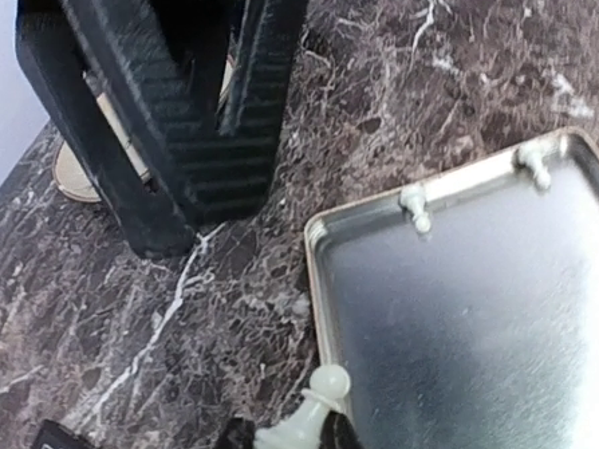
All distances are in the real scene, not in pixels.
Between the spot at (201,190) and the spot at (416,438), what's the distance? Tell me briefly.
Somewhere around 15.9 cm.
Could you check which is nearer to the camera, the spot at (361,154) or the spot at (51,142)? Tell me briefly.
The spot at (361,154).
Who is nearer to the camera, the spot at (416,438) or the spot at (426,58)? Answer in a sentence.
The spot at (416,438) is closer to the camera.
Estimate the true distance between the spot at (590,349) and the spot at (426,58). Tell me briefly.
Roughly 24.1 cm.
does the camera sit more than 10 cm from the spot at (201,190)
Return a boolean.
false
